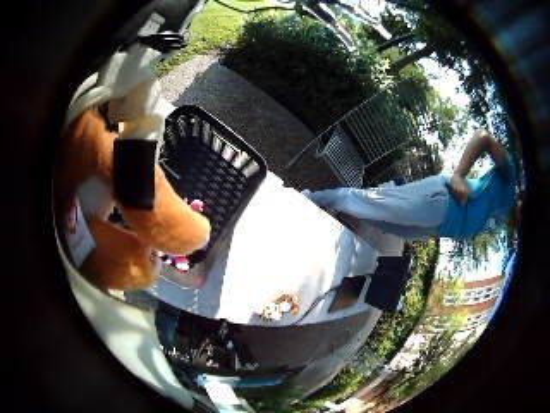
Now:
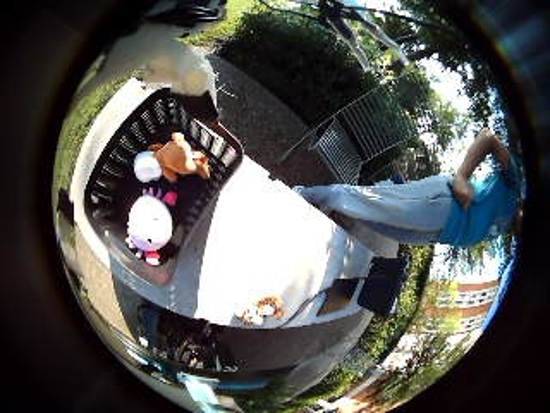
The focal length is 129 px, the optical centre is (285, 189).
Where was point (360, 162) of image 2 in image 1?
[363, 166]
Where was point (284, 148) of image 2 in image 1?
[291, 155]
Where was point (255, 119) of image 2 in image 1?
[261, 127]
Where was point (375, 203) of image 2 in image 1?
[378, 204]
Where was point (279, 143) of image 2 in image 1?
[285, 150]
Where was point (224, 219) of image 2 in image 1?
[246, 224]
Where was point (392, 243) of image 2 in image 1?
[395, 240]
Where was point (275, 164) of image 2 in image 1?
[284, 170]
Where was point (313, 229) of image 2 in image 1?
[323, 231]
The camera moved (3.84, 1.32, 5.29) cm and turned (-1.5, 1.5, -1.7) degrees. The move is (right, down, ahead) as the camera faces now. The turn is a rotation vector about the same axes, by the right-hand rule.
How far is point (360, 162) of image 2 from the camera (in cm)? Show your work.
Match in image 1: (363, 166)
Lens distortion: too large to triangulate
Depth ≈ 102.5 cm
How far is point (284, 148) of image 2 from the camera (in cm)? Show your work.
Match in image 1: (291, 155)
Lens distortion: small
With the camera's turn undone = (291, 155) rotated by (1.5, -1.5, 1.7) degrees = (289, 152)
Shift in x = 289 − 284 = 5 px, too small to triangulate
Depth ≈ 110.1 cm
